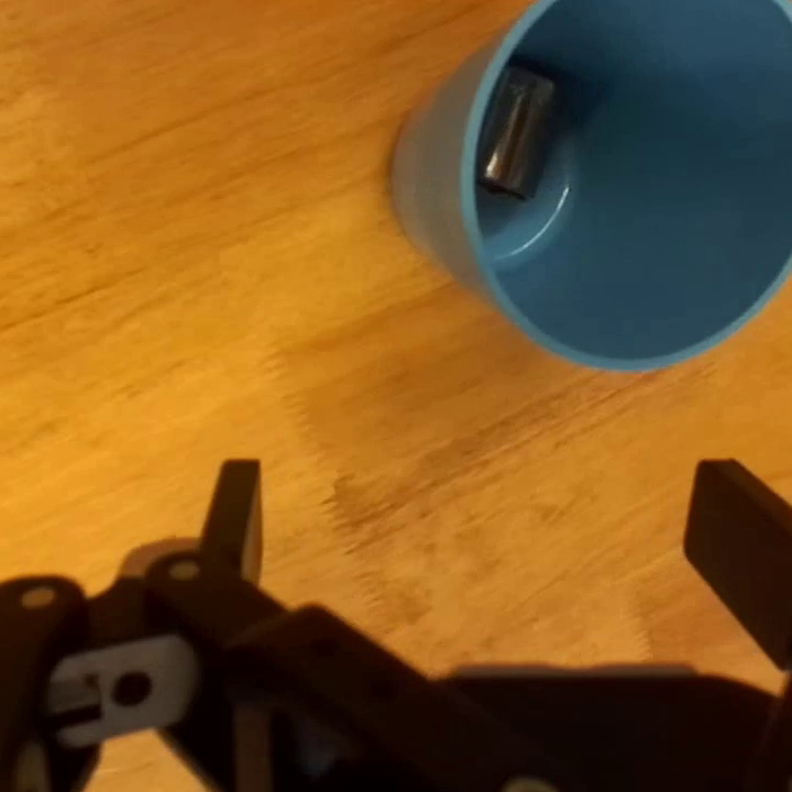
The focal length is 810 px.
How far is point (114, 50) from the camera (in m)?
0.200
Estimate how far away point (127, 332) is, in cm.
21.8
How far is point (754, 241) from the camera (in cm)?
15.0
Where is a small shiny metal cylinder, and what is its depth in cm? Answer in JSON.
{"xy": [523, 100], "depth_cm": 20.4}
